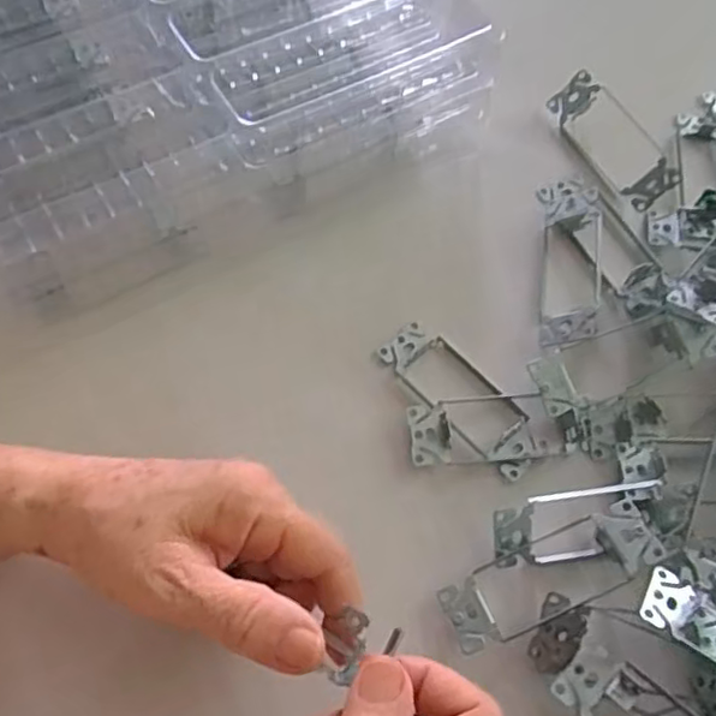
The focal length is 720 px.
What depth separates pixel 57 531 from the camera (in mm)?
288

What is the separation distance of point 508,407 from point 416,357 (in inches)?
2.34

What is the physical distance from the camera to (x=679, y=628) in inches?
12.82

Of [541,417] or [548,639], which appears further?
[541,417]

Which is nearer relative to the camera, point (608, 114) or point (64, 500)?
point (64, 500)

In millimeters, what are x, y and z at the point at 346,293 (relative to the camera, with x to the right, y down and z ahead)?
(-7, -38, 431)

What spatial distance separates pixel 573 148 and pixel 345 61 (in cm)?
16.8

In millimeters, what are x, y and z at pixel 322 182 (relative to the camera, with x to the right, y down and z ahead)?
(-21, -106, 432)

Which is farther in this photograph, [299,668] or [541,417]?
[541,417]

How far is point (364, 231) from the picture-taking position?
446mm

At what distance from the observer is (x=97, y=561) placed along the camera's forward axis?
276 millimetres

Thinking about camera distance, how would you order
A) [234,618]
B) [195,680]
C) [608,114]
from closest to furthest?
[234,618], [195,680], [608,114]

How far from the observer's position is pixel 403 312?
1.400 feet

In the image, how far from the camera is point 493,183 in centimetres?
47.5

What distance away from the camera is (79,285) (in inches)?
15.70

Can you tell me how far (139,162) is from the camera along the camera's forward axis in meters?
0.389

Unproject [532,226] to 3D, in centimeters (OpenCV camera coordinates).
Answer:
(11.2, -8.4, 46.2)

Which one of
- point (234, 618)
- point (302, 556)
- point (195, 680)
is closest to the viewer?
point (234, 618)

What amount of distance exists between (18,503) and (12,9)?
0.315 m

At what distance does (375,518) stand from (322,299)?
0.133 m

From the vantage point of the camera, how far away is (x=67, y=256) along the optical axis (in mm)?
381

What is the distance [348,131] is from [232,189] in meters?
0.079

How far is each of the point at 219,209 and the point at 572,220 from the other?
0.216 metres
